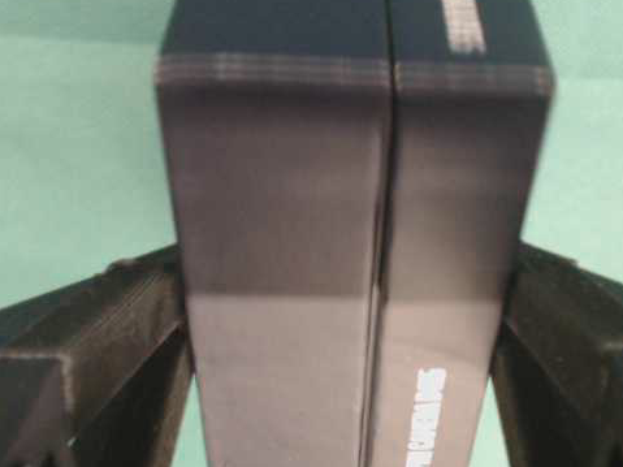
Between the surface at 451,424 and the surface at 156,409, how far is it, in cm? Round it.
5 cm
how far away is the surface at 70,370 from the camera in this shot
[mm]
95 mm
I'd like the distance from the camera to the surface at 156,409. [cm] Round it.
13 cm
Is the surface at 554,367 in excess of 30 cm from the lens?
No
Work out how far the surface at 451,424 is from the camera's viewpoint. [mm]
147 mm
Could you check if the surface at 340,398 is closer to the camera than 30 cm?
Yes
